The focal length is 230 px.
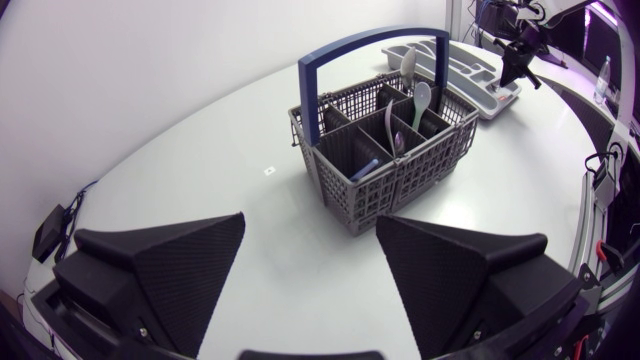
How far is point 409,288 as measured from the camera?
0.253ft

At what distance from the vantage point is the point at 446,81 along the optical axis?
26.9 centimetres

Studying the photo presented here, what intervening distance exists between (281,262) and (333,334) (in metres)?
0.114

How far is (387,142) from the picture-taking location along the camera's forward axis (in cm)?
27.7

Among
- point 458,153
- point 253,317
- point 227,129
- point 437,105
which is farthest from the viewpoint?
point 227,129

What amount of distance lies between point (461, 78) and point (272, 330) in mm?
629

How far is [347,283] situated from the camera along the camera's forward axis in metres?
0.239

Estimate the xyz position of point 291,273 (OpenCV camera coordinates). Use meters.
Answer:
(-0.024, 0.137, 0.258)

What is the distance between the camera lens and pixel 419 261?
0.239ft

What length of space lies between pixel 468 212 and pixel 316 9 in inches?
28.65

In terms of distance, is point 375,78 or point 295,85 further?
point 295,85

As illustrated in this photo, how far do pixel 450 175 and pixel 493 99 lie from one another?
0.269 m

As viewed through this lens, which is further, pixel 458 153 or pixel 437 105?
pixel 437 105

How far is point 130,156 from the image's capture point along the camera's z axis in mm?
522

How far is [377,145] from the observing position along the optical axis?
0.231 metres

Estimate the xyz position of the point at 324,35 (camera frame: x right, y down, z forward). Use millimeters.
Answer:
(50, -455, 715)

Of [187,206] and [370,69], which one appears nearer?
[187,206]

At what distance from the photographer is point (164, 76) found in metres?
0.499

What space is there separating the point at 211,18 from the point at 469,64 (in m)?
0.790

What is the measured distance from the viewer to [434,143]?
0.703ft

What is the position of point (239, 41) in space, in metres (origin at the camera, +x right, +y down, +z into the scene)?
(-0.208, -0.356, 0.572)

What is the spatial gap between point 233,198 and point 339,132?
0.214 m

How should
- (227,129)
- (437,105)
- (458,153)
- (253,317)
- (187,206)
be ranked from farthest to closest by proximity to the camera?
(227,129)
(187,206)
(437,105)
(458,153)
(253,317)
